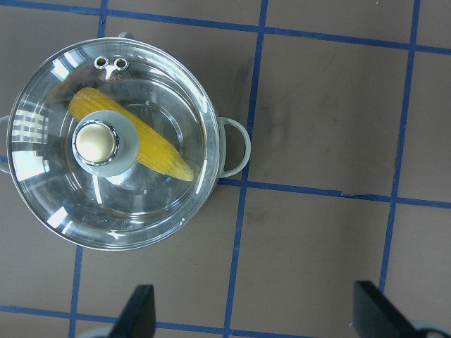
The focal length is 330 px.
The physical width of the lid knob at pixel 96,144 comes out to 4.1 cm.
The distance between the lens and the lid knob at pixel 96,144 is 30.5 cm.
